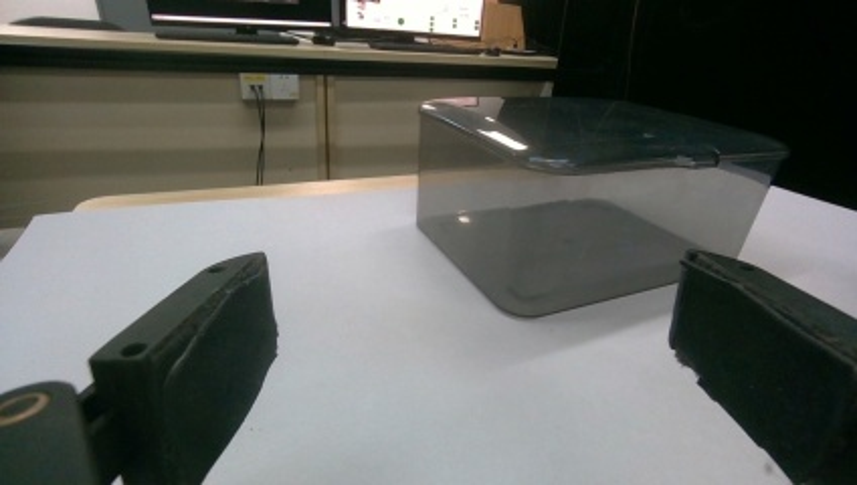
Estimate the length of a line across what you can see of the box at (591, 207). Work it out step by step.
Physical size ≈ 25.2 cm
Edge pixels: (419, 207), (758, 207)
Size in pixels = 758 - 419 = 339 px
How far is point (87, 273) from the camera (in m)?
0.279
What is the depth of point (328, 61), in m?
1.341
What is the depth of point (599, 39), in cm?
136.7
